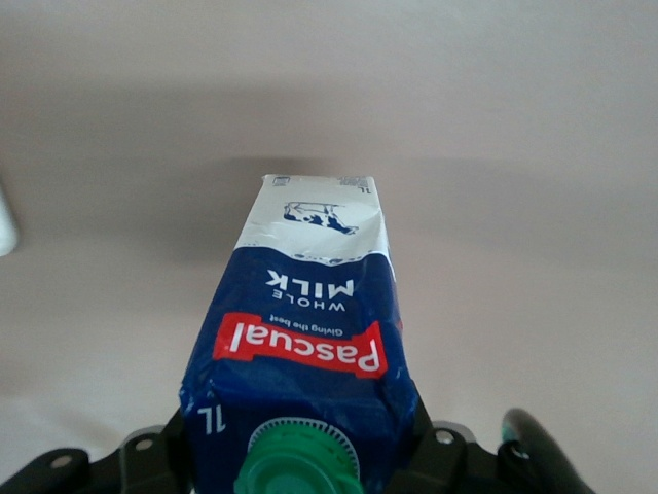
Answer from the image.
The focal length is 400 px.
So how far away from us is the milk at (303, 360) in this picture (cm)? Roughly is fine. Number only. 12
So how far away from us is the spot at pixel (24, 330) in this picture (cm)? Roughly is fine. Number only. 52
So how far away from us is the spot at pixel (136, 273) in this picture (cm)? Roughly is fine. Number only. 47
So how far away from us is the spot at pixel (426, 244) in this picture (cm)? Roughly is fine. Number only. 45
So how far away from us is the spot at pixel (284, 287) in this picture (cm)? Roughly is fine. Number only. 15
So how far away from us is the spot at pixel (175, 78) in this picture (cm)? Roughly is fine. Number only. 37
